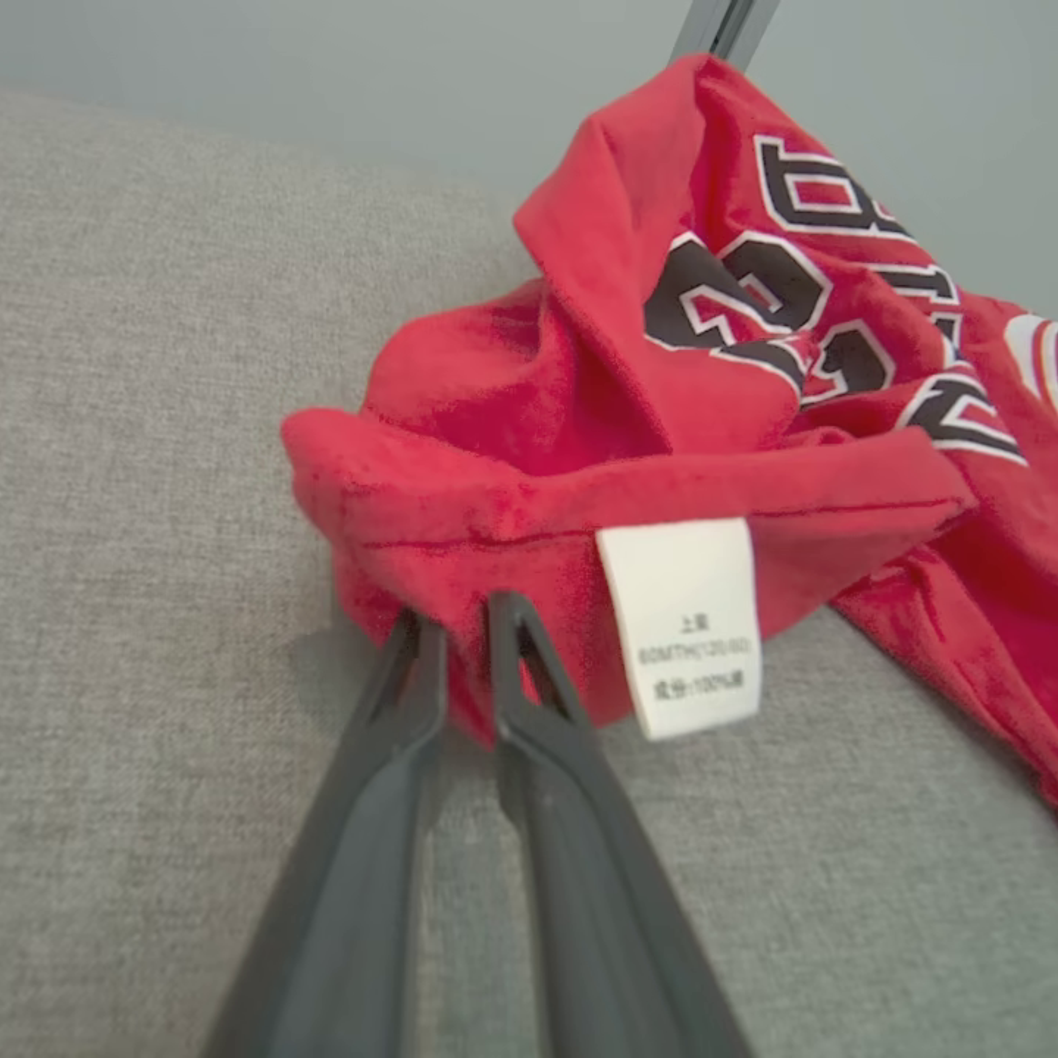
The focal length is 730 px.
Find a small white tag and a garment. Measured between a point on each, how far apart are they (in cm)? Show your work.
Small white tag: pixel (678, 567), depth ≈ 10.5 cm
Garment: pixel (573, 391), depth ≈ 13.2 cm
Difference in the image plane ≈ 3.2 cm
Depth difference = 13.2 − 10.5 = 2.7 cm
Total distance = √(difference in the image plane² + depth difference²) = √(3.2² + 2.7²) = 4.2 cm
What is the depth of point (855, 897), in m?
0.131
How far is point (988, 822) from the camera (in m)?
0.149
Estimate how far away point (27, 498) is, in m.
0.139
